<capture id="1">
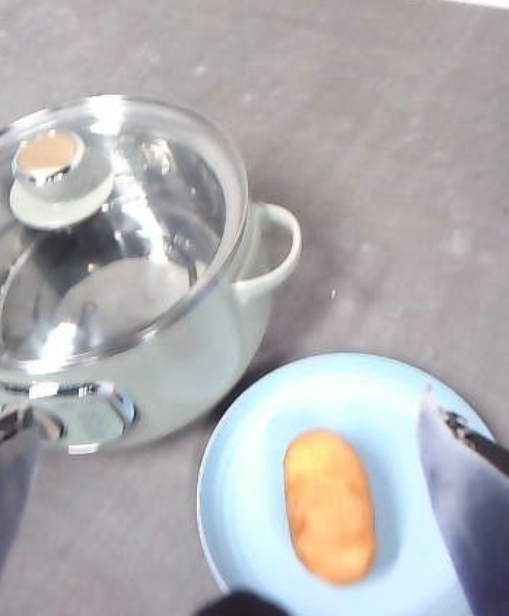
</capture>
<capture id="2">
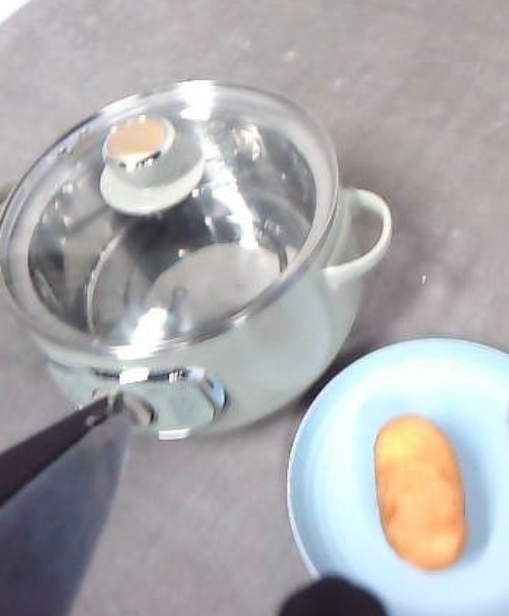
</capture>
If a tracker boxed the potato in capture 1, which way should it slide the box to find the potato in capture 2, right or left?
Right
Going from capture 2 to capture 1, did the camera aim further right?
Yes
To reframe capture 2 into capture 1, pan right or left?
Right
